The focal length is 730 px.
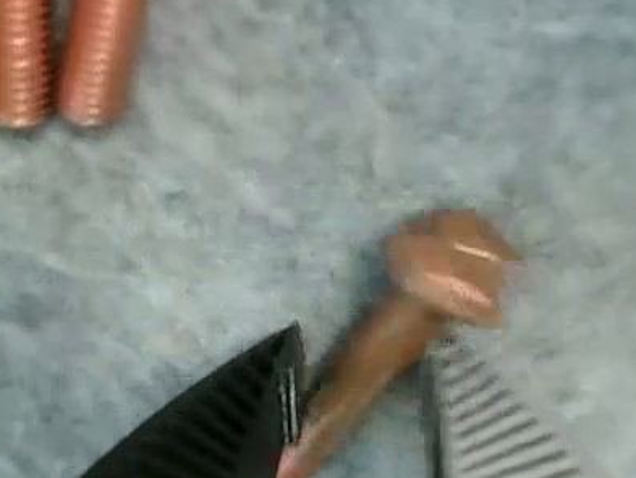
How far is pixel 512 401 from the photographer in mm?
102

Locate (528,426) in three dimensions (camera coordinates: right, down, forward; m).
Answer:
(0.028, 0.025, 0.097)

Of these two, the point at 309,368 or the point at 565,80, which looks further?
the point at 309,368

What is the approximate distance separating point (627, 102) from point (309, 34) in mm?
47

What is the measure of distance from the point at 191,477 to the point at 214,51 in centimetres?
5.7

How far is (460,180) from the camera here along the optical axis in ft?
0.360

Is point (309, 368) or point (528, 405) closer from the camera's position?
point (528, 405)

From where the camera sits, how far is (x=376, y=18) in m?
0.100

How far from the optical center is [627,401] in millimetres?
125

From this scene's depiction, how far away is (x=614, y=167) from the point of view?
108 millimetres

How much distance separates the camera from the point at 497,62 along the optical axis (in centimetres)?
10.2

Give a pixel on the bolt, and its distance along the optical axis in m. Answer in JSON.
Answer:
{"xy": [442, 268], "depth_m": 0.106}

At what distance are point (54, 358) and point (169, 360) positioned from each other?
19 mm

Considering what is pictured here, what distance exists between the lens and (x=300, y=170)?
0.360ft

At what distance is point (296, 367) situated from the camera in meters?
0.117

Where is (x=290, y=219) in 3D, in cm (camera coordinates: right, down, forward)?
(-0.4, -0.3, 11.3)
